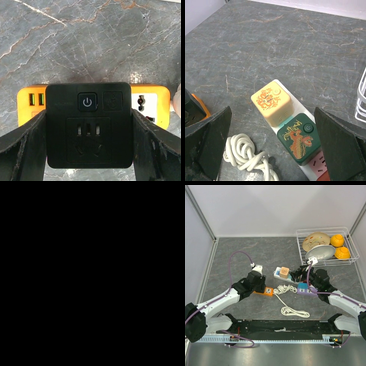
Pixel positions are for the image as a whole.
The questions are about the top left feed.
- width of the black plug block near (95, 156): 58 millimeters
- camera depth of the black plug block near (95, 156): 128 millimeters
